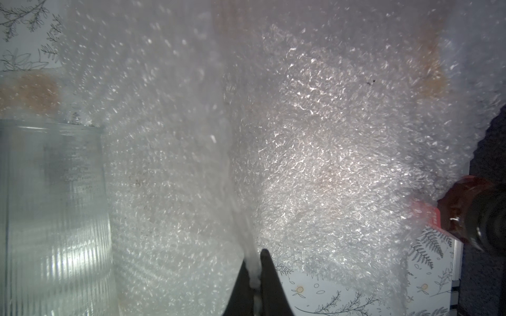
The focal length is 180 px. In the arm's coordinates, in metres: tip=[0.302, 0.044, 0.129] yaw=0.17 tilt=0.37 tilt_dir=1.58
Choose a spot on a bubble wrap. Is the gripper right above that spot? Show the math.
Bubble wrap: at (338, 126)
Spot straight below the gripper: (256, 260)
Gap right in the image ≈ 0.103 m
Gap up in the image ≈ 0.076 m
Image right, in the arm's axes = (cos(yaw), sin(yaw)) = (cos(0.17), sin(0.17)) = (0.986, 0.169)
Image up, in the arm's axes = (-sin(yaw), cos(yaw)) = (-0.169, 0.986)
Move = gap right × image right + gap up × image up = 0.103 × (0.986, 0.169) + 0.076 × (-0.169, 0.986) = (0.089, 0.092) m
New position = tip + move = (0.302, 0.044) + (0.089, 0.092) = (0.391, 0.136) m
Length of the move = √(0.089² + 0.092²) = 0.128 m
Lined up (within 0.02 m)? 0.128 ≥ 0.02, so no
